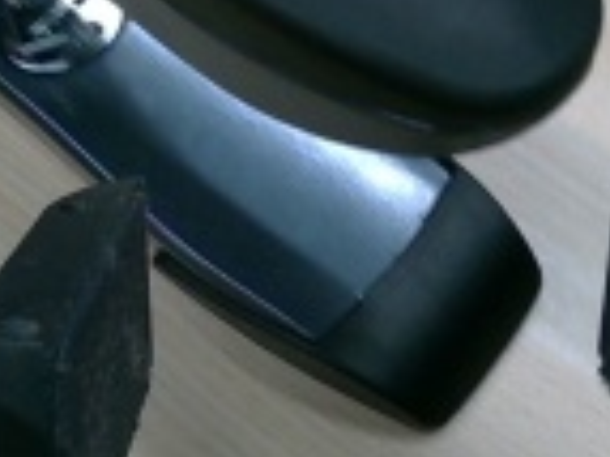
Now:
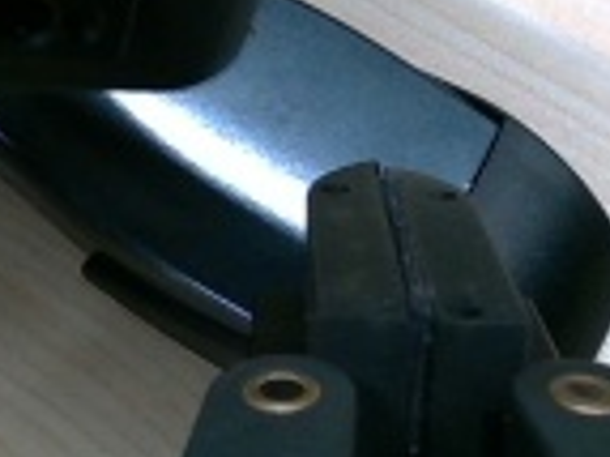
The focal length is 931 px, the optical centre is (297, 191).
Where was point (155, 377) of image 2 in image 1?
[203, 337]
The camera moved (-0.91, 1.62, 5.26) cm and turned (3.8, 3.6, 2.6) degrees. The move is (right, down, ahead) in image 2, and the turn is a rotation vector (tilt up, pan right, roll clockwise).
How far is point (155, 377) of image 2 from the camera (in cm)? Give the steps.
In image 1: (203, 337)
Lens distortion: small
Corrected for the turn = (203, 337) rotated by (-3.8, -3.6, -2.6) degrees = (150, 408)
Parallax in y = 408 - 377 = 31 px
Pixels from centre = 408 - 191 = 217 px
Depth = (focal length · move down - pixels from centre · move ahead) / parallax = (931 · 1.62 - 217 · 5.26) / 31 = (1508.22 - 1141.42) / 31 = 366.8 / 31 = 11.8 cm
